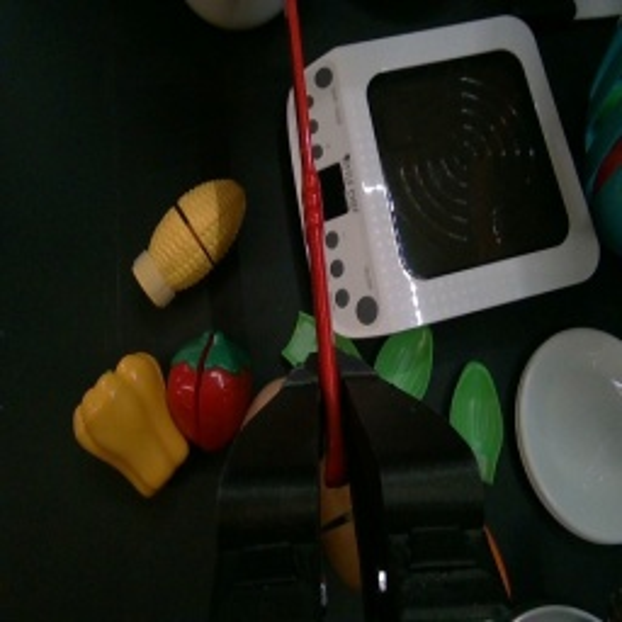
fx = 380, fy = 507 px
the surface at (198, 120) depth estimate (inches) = 9
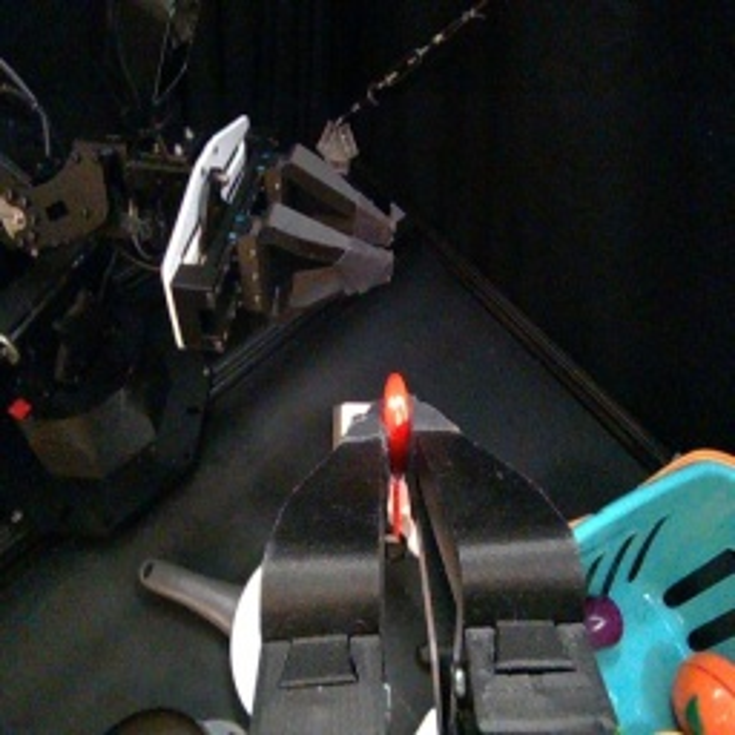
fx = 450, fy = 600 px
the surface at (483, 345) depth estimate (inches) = 21
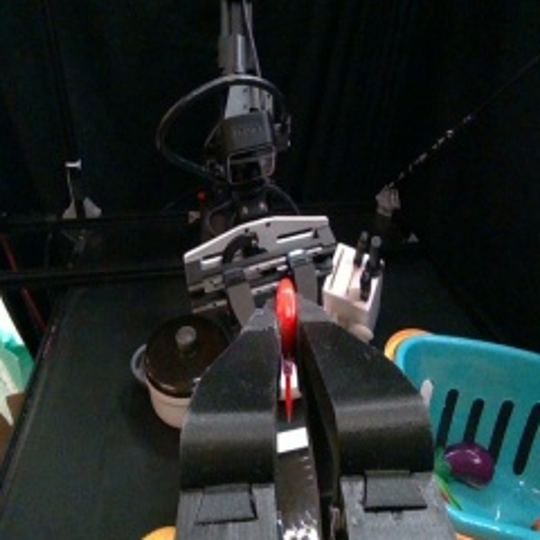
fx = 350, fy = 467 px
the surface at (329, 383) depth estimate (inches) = 3
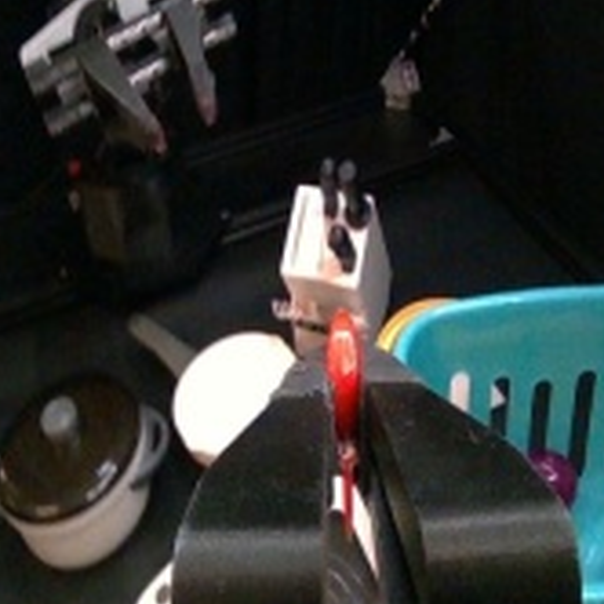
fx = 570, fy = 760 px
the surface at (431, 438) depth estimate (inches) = 4
